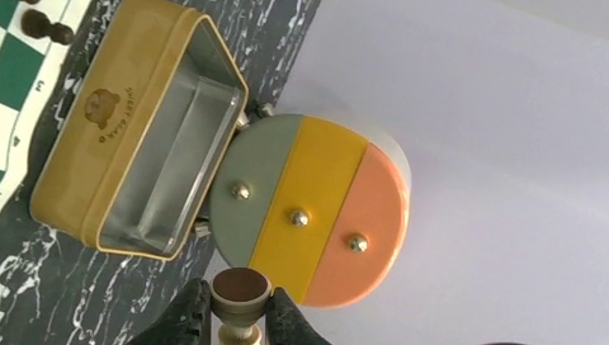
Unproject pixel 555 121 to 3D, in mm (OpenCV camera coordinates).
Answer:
(371, -74, 871)

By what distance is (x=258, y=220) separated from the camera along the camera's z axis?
668 mm

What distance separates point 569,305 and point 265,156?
0.523m

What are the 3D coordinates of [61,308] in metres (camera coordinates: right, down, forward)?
(-0.215, 0.120, 0.457)

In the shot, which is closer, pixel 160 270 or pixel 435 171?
pixel 160 270

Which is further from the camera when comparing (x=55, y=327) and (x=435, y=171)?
(x=435, y=171)

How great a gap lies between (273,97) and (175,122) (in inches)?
13.37

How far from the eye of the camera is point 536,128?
873 millimetres

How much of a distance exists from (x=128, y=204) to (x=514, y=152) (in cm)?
61.0

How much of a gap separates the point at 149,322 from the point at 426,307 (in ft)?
1.409

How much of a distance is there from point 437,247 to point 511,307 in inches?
5.54

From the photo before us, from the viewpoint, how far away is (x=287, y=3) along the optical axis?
29.33 inches

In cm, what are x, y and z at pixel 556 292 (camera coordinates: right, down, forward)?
(37.3, 18.0, 84.5)

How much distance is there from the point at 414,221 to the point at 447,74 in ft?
0.769

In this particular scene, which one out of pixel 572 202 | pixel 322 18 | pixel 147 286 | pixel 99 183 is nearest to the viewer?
pixel 99 183

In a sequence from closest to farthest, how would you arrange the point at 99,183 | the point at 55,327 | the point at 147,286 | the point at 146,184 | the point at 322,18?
the point at 99,183, the point at 55,327, the point at 146,184, the point at 147,286, the point at 322,18

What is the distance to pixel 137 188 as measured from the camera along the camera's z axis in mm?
506

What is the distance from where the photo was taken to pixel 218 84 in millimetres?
544

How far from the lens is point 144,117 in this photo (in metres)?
0.360

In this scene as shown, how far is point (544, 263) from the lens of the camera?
0.851 m

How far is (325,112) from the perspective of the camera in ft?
3.002

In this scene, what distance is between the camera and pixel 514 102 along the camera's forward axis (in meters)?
0.882

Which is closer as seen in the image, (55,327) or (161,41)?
(161,41)
